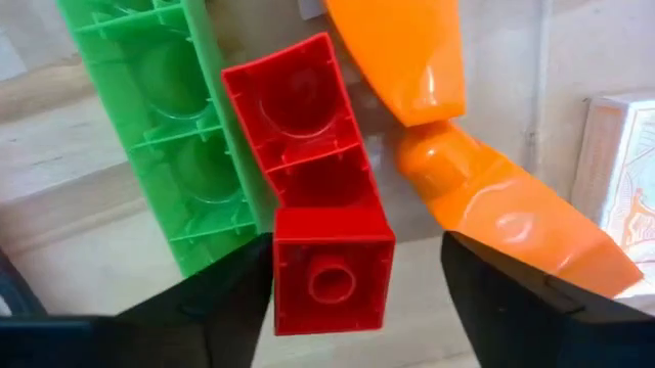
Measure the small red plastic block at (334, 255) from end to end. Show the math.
Actual size ≈ 3.4 cm
Edge pixels: (334, 209), (334, 331)
Apparent size = 331 − 209 = 122 px
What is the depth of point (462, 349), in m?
0.19
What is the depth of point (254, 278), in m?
0.09
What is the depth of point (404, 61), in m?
0.09
